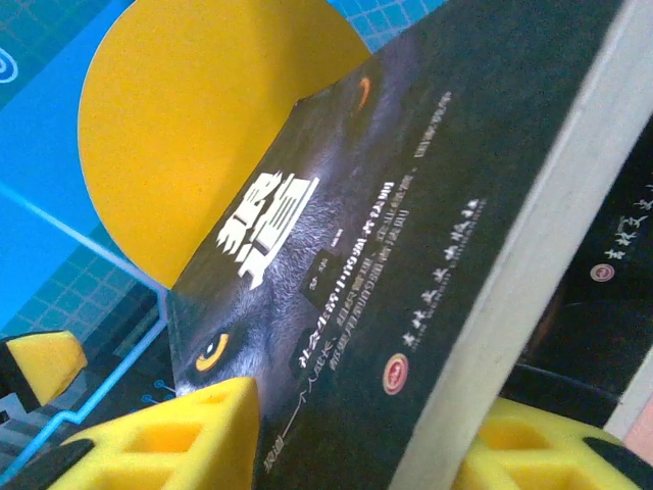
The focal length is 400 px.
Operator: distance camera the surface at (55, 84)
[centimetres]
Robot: Around 56.4 centimetres.
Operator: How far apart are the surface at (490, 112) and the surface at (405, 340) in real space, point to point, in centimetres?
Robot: 4.1 centimetres or so.
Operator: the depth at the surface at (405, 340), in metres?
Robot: Around 0.062 metres.
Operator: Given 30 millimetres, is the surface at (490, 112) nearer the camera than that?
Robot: No.
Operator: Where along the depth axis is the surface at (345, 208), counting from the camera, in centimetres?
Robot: 10.5 centimetres.
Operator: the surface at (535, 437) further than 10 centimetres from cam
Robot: No.
